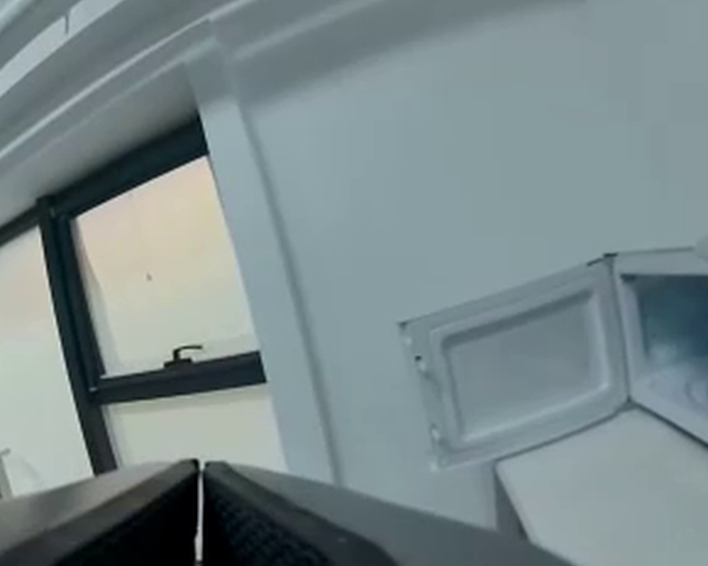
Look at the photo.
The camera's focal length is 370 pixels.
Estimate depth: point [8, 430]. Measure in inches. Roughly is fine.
50 inches
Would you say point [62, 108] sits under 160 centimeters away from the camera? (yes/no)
yes
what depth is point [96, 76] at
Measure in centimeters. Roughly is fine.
91 centimeters
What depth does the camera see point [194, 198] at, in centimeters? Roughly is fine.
117 centimeters
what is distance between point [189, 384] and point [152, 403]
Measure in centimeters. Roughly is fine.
22 centimeters
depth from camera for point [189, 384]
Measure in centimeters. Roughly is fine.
114 centimeters
